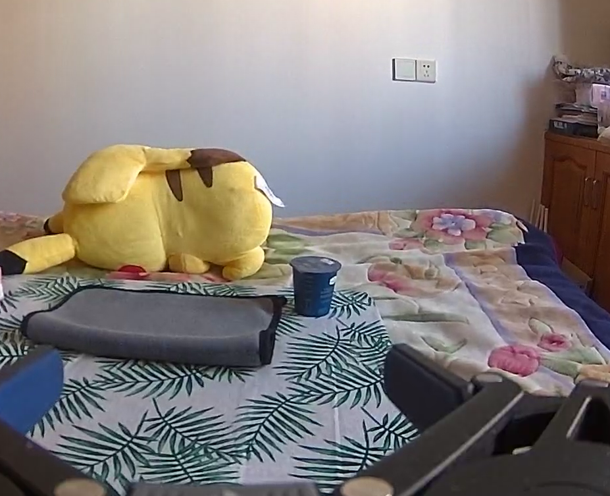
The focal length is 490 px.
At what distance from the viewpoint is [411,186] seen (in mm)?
1794

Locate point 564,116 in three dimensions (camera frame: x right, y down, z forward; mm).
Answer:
(1003, -477, 1615)

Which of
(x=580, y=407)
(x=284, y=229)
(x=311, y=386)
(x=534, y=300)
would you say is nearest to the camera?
(x=580, y=407)

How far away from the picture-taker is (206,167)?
80.8cm

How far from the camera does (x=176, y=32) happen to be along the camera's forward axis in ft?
5.287

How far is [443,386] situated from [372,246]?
2.845ft

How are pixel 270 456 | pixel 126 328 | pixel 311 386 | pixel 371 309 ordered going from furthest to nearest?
pixel 371 309 → pixel 126 328 → pixel 311 386 → pixel 270 456

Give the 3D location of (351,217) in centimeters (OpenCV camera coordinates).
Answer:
(10.3, -6.8, 107.9)

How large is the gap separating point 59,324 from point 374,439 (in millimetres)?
353

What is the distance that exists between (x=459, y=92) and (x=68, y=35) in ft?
4.943

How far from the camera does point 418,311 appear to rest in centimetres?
68.8

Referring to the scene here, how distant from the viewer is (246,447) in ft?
1.203

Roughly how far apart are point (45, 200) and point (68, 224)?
3.996 feet

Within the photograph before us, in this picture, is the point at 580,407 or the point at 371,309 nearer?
the point at 580,407

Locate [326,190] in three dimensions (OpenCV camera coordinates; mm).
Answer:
(82, -210, 1797)

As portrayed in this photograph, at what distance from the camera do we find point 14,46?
1.585 meters

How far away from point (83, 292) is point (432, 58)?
59.26 inches

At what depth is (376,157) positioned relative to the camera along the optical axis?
176.2cm

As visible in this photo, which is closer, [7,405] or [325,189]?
[7,405]

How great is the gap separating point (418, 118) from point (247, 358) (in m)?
1.453

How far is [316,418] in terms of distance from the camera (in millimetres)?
415

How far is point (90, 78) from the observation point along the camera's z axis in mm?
1646

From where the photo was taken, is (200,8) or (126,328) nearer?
(126,328)
